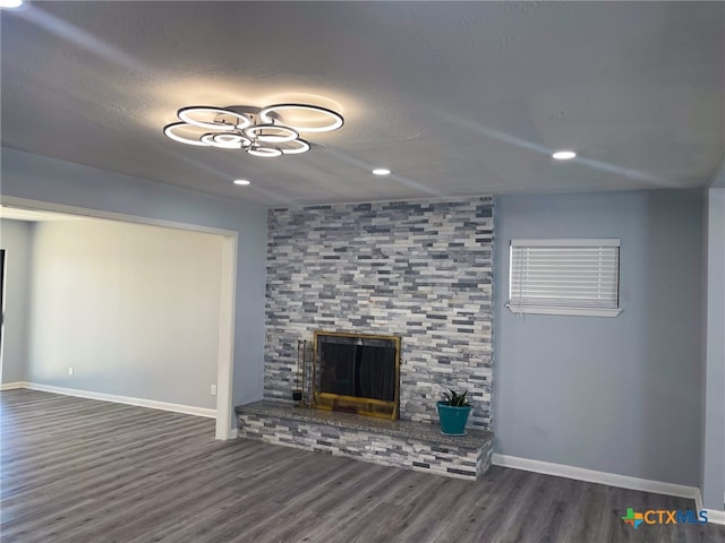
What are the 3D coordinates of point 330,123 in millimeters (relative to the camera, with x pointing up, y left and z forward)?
(754, 165, 2830)

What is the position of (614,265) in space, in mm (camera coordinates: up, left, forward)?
(53, -2135, 4699)

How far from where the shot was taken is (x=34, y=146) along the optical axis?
11.9 ft

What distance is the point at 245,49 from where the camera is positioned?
2.03 metres

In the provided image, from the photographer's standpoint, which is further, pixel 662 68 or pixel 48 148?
pixel 48 148

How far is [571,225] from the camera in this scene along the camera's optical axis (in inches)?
191

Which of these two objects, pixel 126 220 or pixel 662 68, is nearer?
pixel 662 68

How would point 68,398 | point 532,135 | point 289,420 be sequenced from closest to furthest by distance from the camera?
point 532,135 → point 289,420 → point 68,398

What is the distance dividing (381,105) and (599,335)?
10.3 feet

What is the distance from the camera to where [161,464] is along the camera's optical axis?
4.82 meters

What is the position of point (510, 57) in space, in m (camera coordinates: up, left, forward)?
(0.78, -0.54, 2.03)

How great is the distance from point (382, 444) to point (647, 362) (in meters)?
2.36

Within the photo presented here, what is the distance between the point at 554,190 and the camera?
474cm

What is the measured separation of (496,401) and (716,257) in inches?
84.6

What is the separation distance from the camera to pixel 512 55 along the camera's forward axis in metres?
2.02

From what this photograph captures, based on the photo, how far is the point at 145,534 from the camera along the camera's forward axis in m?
3.44

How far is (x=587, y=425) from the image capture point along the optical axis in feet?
15.5

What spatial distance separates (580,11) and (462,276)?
3617 mm

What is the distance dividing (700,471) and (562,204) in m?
2.36

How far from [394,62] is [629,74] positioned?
914 millimetres

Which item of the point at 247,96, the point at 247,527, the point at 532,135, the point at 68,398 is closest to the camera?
the point at 247,96

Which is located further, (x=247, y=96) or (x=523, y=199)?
(x=523, y=199)

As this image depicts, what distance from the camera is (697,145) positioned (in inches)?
124
